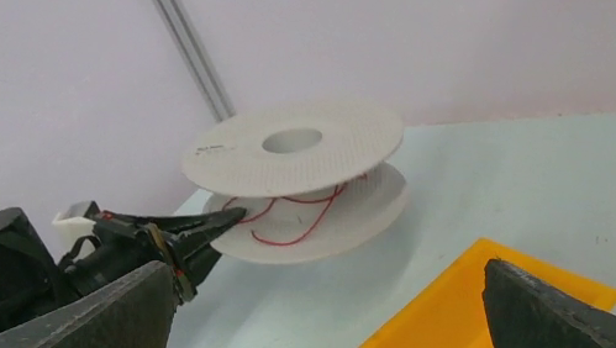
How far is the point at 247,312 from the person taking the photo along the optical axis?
0.585m

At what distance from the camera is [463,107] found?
2.556 ft

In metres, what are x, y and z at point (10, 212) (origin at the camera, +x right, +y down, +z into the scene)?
(-0.213, 0.028, 0.386)

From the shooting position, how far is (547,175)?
1.938ft

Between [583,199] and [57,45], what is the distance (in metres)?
0.732

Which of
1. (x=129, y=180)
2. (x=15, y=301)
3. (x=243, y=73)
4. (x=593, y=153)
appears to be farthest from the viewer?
(x=243, y=73)

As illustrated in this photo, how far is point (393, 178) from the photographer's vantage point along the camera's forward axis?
1.673ft

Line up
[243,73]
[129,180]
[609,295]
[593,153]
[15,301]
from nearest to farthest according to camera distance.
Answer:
[609,295] → [15,301] → [593,153] → [129,180] → [243,73]

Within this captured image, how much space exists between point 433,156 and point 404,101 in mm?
140

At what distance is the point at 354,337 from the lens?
49.3cm

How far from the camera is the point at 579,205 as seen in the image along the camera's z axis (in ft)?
1.738

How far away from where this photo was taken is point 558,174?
1.914ft

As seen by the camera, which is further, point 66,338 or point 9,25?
point 9,25

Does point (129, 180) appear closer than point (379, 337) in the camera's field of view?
No

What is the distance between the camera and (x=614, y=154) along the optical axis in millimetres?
578

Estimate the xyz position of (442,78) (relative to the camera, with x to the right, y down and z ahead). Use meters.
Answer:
(0.195, -0.137, 0.769)

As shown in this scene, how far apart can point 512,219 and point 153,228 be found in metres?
0.362

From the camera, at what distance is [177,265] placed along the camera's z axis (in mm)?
442

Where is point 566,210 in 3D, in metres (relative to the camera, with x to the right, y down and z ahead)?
(0.264, 0.037, 0.530)

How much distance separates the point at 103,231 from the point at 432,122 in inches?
20.84

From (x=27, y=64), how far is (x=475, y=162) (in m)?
0.628

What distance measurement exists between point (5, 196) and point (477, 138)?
2.121 ft
